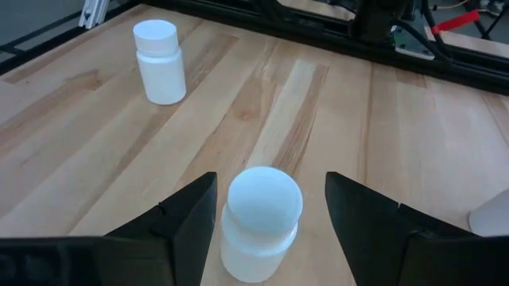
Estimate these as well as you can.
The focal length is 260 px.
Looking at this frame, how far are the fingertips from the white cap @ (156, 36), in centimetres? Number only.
17.7
